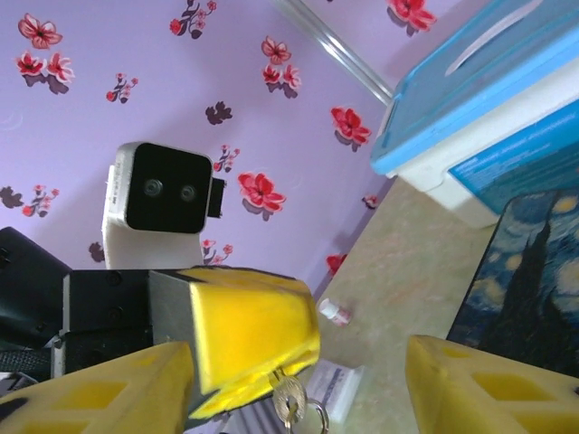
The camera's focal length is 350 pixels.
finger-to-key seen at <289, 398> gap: 3.1 cm
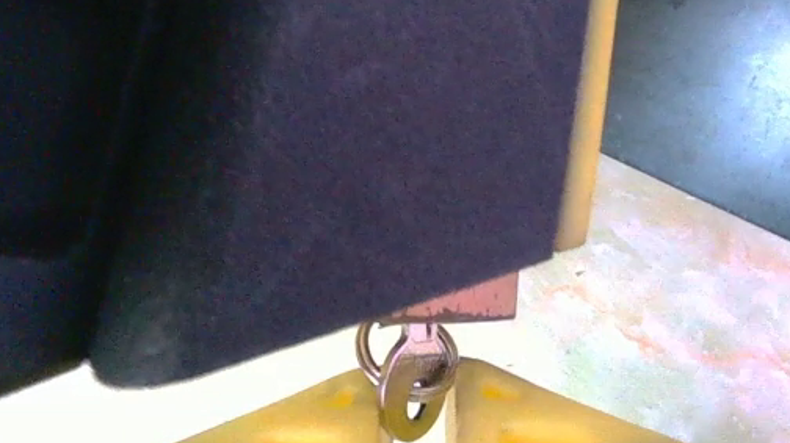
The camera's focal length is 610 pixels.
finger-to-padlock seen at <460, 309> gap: 2.1 cm
